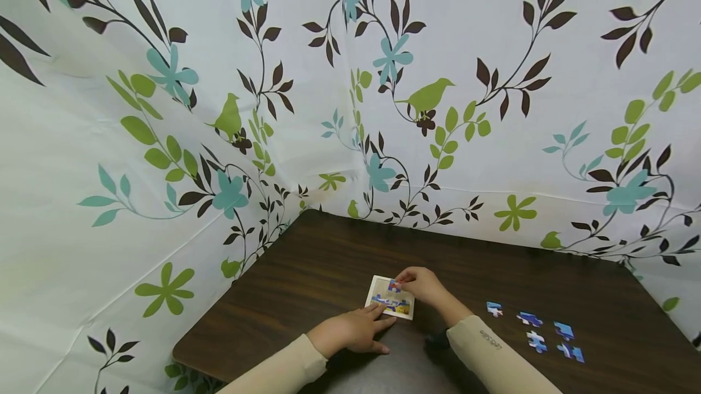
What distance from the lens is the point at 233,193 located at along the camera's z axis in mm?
554

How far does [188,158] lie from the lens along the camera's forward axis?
42.7 centimetres

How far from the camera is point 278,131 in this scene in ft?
2.014

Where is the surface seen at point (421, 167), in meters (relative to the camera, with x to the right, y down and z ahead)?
(0.169, -0.082, 0.630)

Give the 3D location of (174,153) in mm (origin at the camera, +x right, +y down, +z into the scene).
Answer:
(-285, -77, 400)

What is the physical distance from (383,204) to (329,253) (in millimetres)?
229

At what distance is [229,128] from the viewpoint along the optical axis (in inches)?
17.90

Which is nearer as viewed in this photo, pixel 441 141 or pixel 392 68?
pixel 392 68

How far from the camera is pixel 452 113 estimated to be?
0.541 m

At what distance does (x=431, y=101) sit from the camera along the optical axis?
535 millimetres

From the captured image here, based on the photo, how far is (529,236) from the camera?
2.332 ft

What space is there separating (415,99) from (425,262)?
483 millimetres

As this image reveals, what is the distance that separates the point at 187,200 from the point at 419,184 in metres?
0.517

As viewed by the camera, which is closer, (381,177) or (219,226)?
(219,226)

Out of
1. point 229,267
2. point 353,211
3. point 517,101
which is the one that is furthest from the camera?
point 353,211

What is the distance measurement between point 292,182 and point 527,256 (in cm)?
73.2

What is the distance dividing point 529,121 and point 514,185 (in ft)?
0.575

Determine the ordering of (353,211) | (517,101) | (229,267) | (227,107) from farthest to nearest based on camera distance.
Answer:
(353,211)
(229,267)
(517,101)
(227,107)

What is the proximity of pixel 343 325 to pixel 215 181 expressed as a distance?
1.264 ft

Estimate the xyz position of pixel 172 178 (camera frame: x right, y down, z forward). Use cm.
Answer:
(-29.3, -3.4, 40.4)

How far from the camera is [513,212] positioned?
66.3cm

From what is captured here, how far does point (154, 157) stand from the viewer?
37.6cm

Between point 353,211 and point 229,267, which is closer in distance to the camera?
point 229,267
